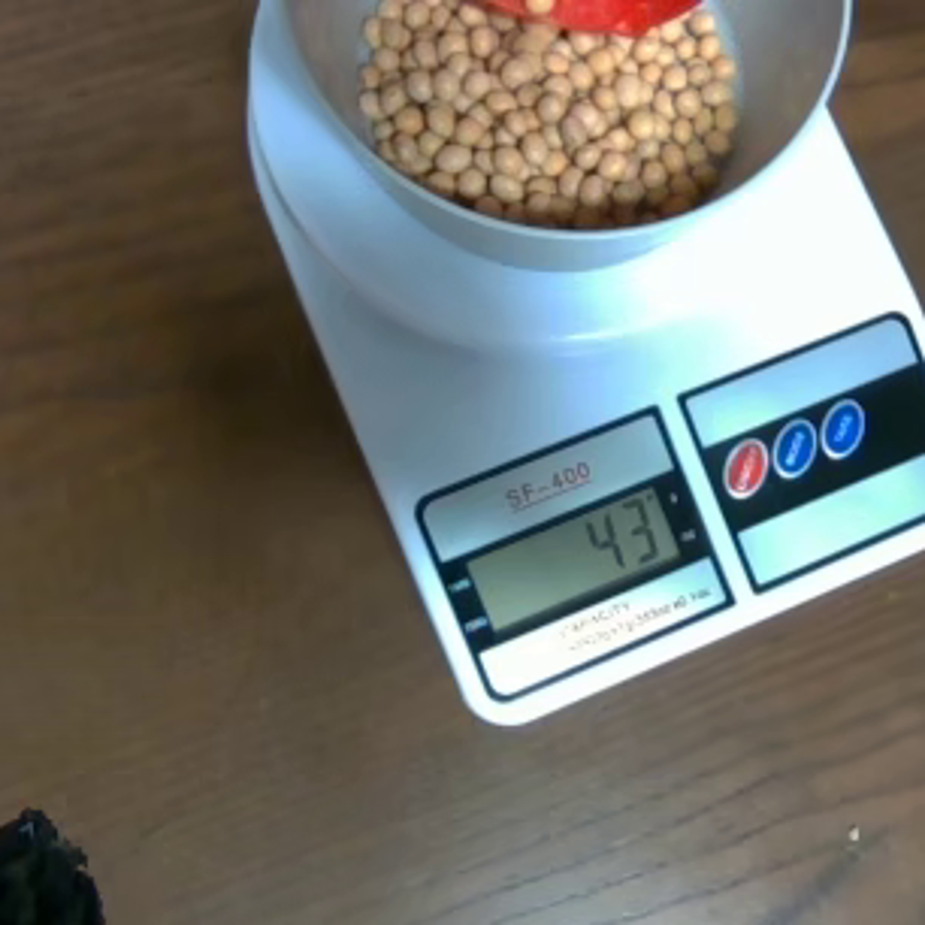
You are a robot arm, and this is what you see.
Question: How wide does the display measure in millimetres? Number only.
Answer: 19

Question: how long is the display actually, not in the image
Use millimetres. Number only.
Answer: 51

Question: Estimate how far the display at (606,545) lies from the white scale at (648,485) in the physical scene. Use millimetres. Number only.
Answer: 19

